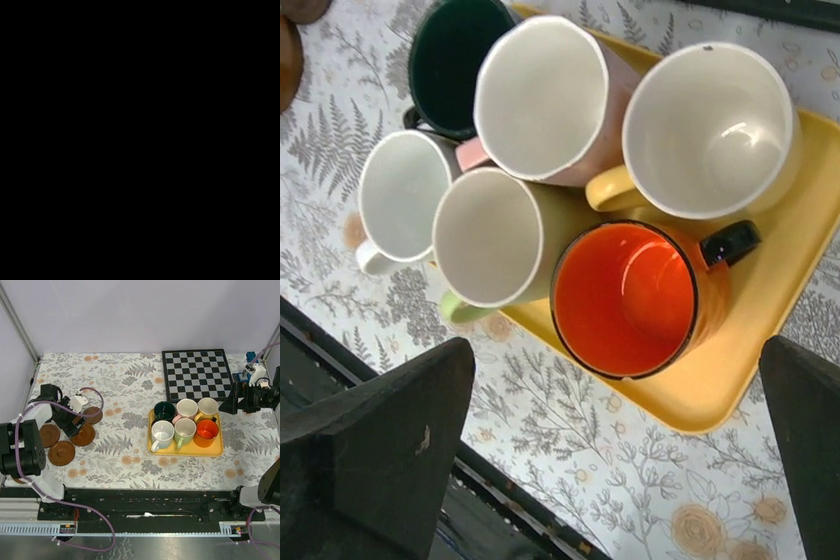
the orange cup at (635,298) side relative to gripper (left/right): right
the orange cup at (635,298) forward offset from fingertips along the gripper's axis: 13.4 cm
